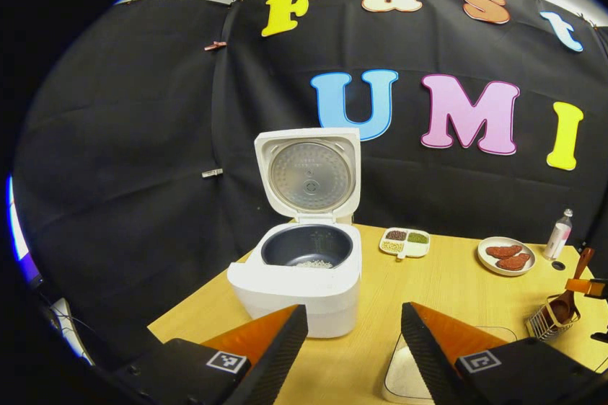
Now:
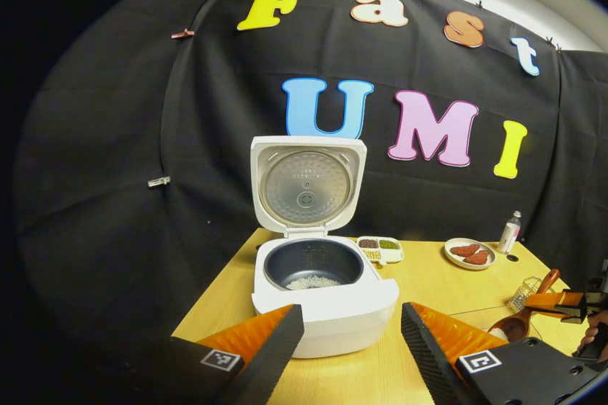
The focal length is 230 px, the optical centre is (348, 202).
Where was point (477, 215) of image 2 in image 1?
[531, 212]
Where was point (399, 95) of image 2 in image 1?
[427, 80]
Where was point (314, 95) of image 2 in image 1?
[341, 88]
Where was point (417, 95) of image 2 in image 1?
[446, 78]
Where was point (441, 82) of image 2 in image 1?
[472, 62]
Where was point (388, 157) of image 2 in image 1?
[422, 145]
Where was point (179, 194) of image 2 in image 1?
[231, 183]
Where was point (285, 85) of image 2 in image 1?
[313, 81]
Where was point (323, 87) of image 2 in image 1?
[348, 80]
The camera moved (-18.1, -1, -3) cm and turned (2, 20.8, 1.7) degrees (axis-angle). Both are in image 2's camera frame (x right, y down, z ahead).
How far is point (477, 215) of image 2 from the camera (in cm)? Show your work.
In image 1: (531, 212)
Lens distortion: too large to triangulate
Depth by eye ≈ 93.8 cm
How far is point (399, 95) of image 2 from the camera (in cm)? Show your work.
In image 1: (427, 80)
Lens distortion: too large to triangulate
Depth by eye ≈ 74.2 cm
